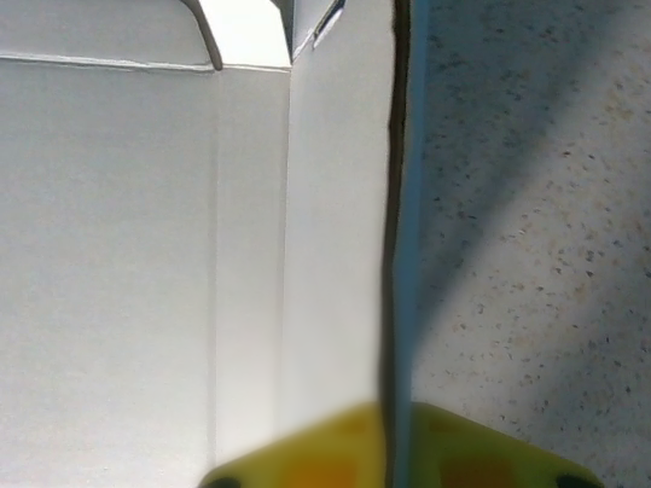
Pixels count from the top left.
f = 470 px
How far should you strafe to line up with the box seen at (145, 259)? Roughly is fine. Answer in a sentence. In the left-right direction, the box seen at (145, 259) is displaced from the claw by 106 mm to the left.
